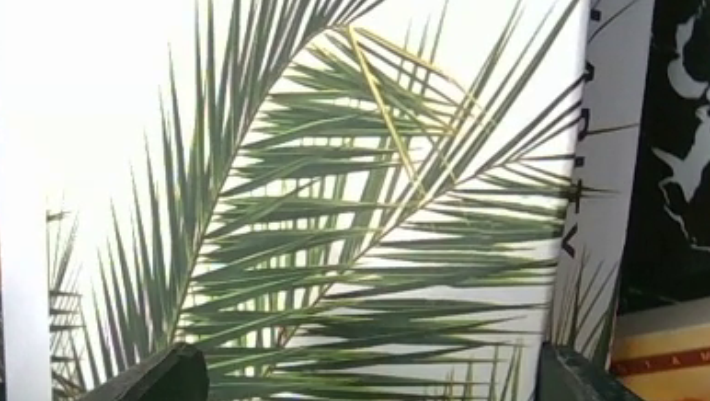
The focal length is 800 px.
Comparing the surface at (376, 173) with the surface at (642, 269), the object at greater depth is the surface at (642, 269).
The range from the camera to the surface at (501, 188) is 14.4 centimetres.
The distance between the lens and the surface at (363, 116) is 15.9 centimetres.
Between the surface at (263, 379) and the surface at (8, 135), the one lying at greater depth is the surface at (8, 135).
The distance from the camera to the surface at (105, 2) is 20.2 centimetres.
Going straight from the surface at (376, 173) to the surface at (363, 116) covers 1.1 centimetres.
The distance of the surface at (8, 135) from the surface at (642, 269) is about 17.9 centimetres.
